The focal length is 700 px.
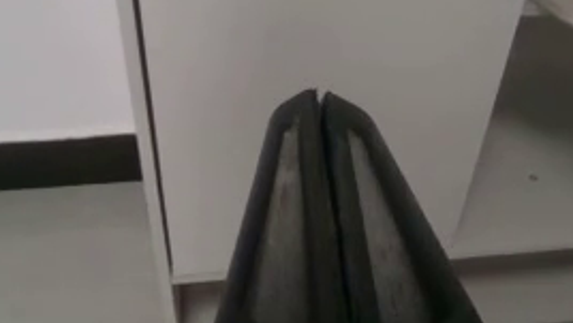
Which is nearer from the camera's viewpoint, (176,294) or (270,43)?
(270,43)

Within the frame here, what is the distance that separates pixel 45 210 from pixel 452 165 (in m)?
0.456

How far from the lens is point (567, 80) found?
74.8 cm

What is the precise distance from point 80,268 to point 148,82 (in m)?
0.370

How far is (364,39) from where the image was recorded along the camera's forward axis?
1.337ft

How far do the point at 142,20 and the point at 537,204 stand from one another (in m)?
0.422

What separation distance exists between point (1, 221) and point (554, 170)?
56.5cm

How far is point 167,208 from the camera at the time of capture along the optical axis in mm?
471

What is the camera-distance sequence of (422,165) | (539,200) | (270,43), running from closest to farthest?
(270,43) → (422,165) → (539,200)

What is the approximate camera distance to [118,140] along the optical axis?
756 millimetres

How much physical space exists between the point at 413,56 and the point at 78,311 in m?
0.429

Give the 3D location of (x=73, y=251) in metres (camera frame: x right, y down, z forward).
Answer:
(-0.221, 0.092, 0.719)

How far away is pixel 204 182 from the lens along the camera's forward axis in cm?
46.0

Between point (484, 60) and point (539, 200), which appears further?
point (539, 200)

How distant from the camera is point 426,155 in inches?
19.05

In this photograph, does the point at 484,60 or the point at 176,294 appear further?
the point at 176,294

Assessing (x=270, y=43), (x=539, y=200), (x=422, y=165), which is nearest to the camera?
(x=270, y=43)

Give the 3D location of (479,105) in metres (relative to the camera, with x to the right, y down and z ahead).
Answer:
(0.125, -0.036, 0.462)

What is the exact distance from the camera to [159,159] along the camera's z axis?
0.439 m

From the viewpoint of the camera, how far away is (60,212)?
0.749 metres

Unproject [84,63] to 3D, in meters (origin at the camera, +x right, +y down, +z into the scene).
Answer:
(-0.203, -0.098, 0.691)

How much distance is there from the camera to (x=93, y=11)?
65.6 cm

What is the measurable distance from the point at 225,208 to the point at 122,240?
0.935 ft
